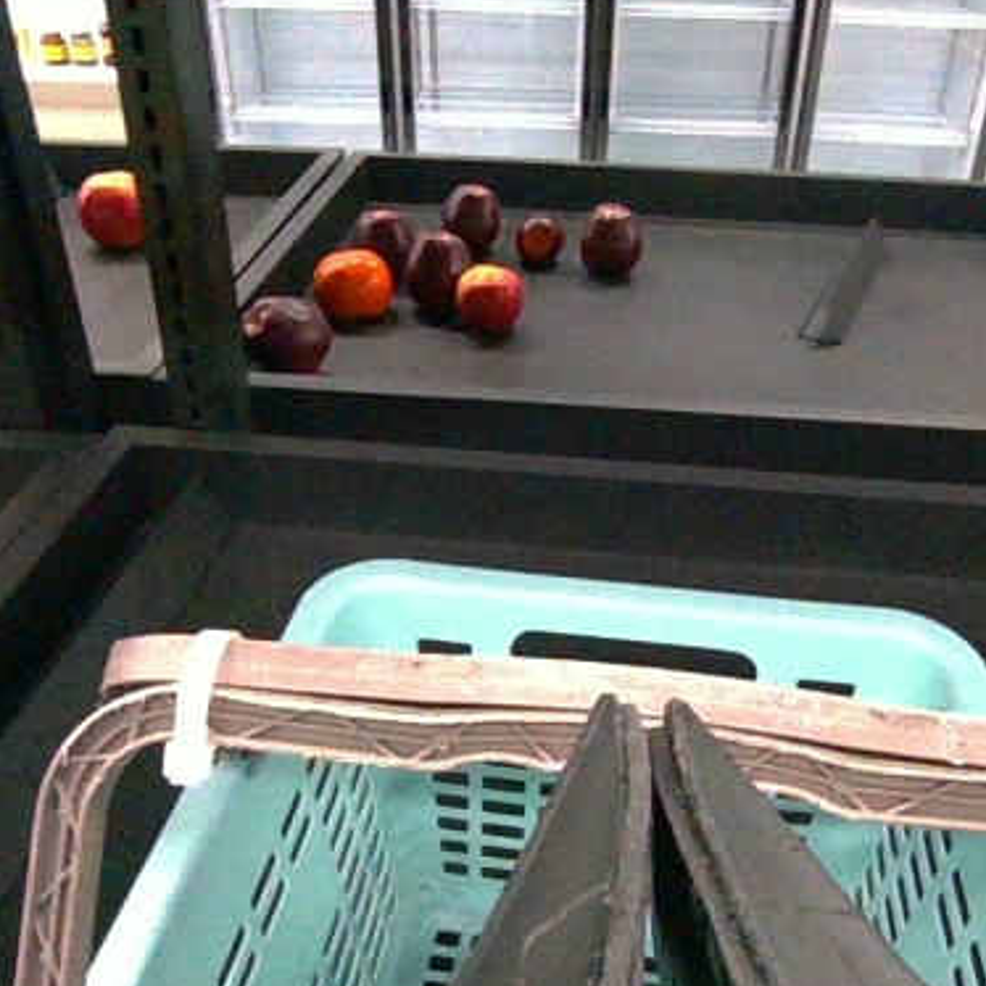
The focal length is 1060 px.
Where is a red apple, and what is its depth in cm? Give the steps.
Position in the image: (489, 288)
Edge pixels: (490, 264), (490, 333)
Size in pixels = 333 - 264 = 69 px
Actual size ~ 7.4 cm
Depth = focal length * actual size / size in pixels = 1060 * 7.4 / 69 = 113.7 cm
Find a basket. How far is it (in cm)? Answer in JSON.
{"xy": [309, 902], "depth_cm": 40.3}
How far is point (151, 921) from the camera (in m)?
0.306
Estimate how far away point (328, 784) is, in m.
0.423
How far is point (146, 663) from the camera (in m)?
0.254
